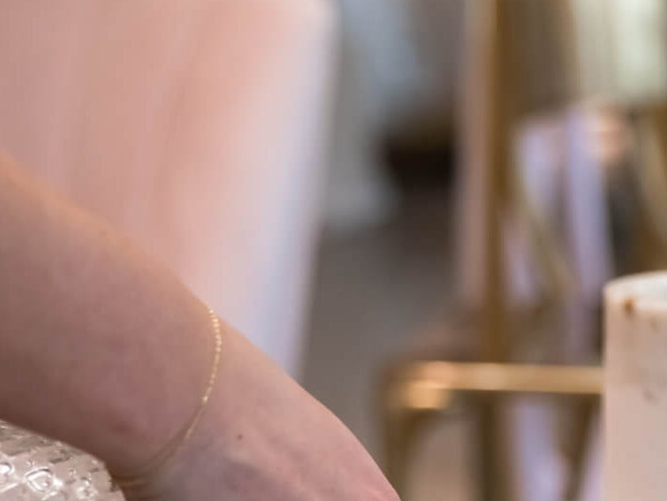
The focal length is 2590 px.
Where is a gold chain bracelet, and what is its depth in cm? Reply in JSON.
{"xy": [188, 426], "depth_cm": 83.5}
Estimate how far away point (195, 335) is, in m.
0.839
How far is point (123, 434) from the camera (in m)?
0.825
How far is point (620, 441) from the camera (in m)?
1.202
